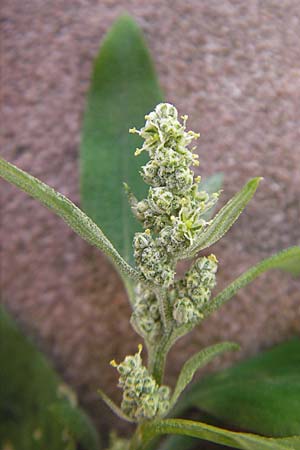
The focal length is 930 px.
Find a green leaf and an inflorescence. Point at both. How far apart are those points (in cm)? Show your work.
Green leaf: pixel (111, 132), depth ≈ 10.9 cm
Inflorescence: pixel (166, 250), depth ≈ 8.5 cm
Difference across the image ≈ 1.4 cm
Depth difference = 10.9 - 8.5 = 2.4 cm
Distance = sqrt(difference across the image^2 + depth difference^2) = sqrt(1.4^2 + 2.4^2) = 2.8 cm
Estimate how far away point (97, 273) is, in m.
0.117
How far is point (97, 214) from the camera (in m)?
0.108
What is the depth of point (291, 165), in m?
0.113
